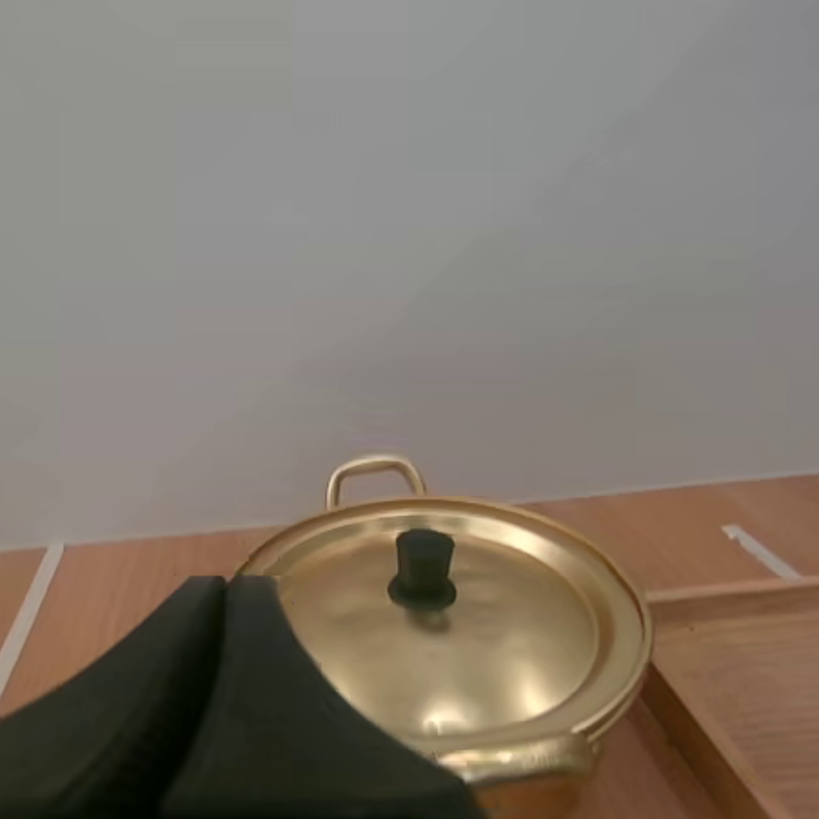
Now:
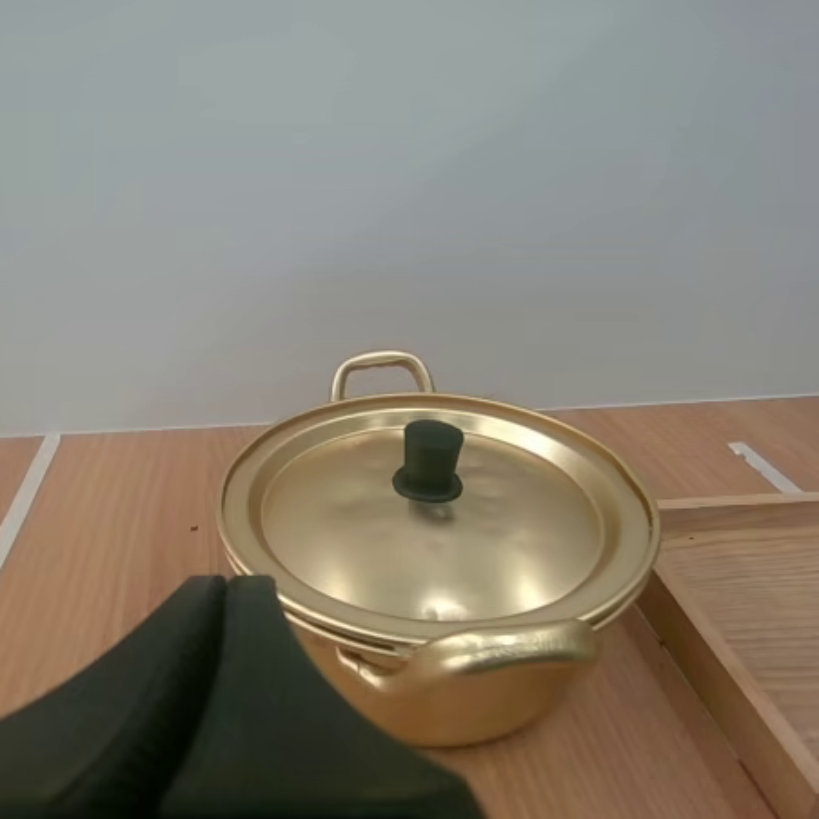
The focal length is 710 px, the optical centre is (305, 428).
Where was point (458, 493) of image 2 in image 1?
[452, 599]
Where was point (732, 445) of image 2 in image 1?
[726, 529]
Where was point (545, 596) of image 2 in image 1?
[544, 702]
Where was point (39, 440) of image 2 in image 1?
[41, 551]
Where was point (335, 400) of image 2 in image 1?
[330, 507]
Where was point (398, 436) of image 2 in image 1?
[392, 543]
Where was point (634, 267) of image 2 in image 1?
[613, 361]
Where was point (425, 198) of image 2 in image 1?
[408, 307]
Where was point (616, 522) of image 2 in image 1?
[609, 621]
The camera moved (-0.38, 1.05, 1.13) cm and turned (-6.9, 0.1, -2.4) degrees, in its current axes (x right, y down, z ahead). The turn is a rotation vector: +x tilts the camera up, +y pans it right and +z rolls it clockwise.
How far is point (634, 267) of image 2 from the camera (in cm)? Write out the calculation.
Match in image 1: (613, 361)
Lens distortion: small
Corrected for the turn = (613, 361) rotated by (6.9, -0.1, 2.4) degrees = (621, 287)
Disparity in y = 287 − 267 = 20 px
Pixels from centre = 287 − 428 = -141 px
Depth = (focal length × move down − pixels from centre × move ahead) / disparity = (710 × 1.05 − (-141) × 1.13) / 20 = (745.5 − (-159.33)) / 20 = 904.83 / 20 = 45.2 cm
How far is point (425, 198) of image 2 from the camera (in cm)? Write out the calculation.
Match in image 1: (408, 307)
Lens distortion: small
Corrected for the turn = (408, 307) rotated by (6.9, -0.1, 2.4) degrees = (417, 221)
Disparity in y = 221 − 198 = 23 px
Pixels from centre = 221 − 428 = -207 px
Depth = (focal length × move down − pixels from centre × move ahead) / disparity = (710 × 1.05 − (-207) × 1.13) / 23 = (745.5 − (-233.91)) / 23 = 979.41 / 23 = 42.6 cm
